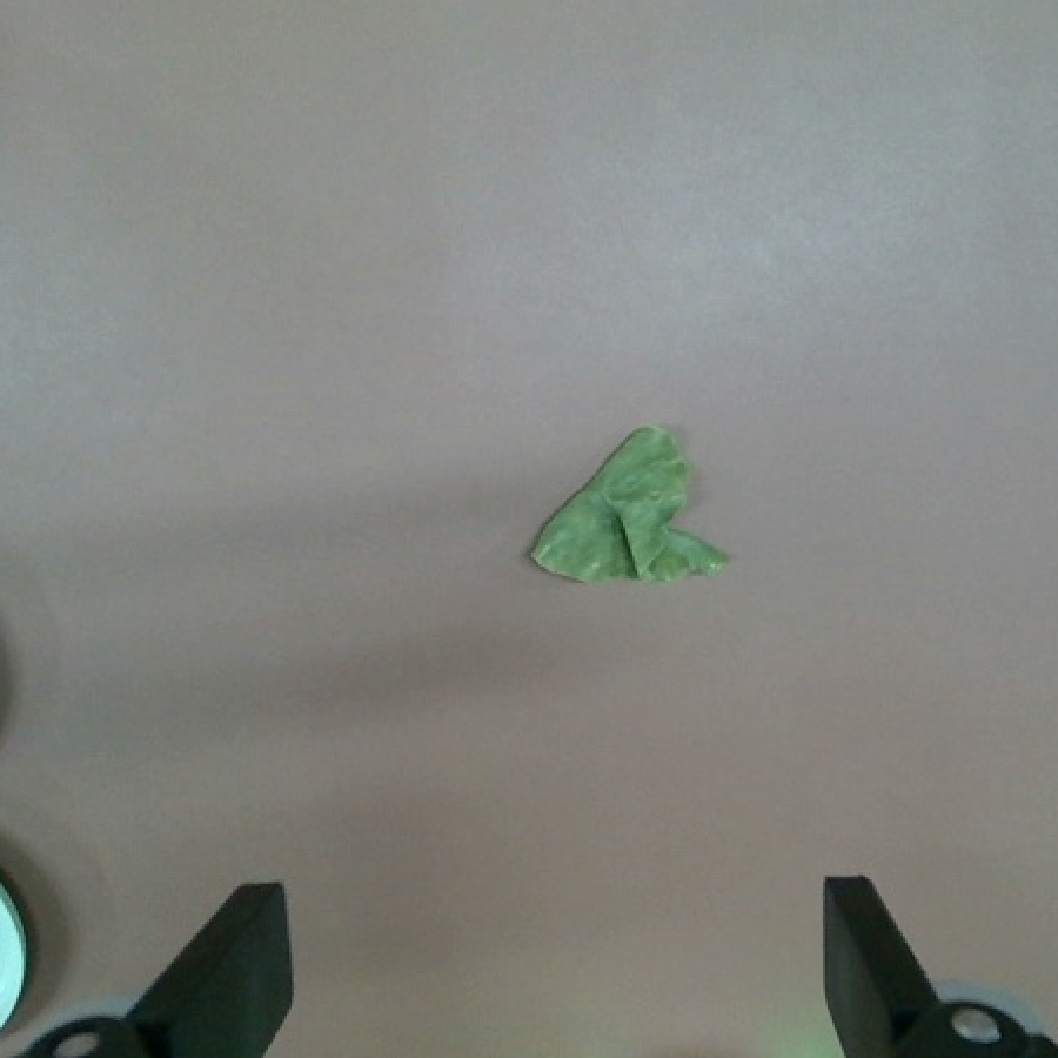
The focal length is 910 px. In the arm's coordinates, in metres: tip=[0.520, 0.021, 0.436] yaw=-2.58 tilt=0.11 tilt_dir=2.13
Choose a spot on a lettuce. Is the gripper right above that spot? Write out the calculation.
Lettuce: at (631, 523)
Where the gripper would land: (595, 503)
Offset right in the image: about 0.023 m
Offset up in the image: about -0.012 m
Image right, in the arm's axes = (cos(yaw), sin(yaw)) = (cos(-2.58), sin(-2.58)) = (-0.846, -0.533)
Image up, in the arm's axes = (-sin(yaw), cos(yaw)) = (0.533, -0.846)
Move = offset right * image right + offset up * image up = 0.023 * (-0.846, -0.533) + (-0.012) * (0.533, -0.846) = (-0.026, -0.002) m
Goal = tip + move = (0.520, 0.021) + (-0.026, -0.002) = (0.494, 0.019) m
Distance to move = sqrt((-0.026)^2 + (-0.002)^2) = 0.026 m
Lined up (within 0.02 m)? 0.026 >= 0.02, so no
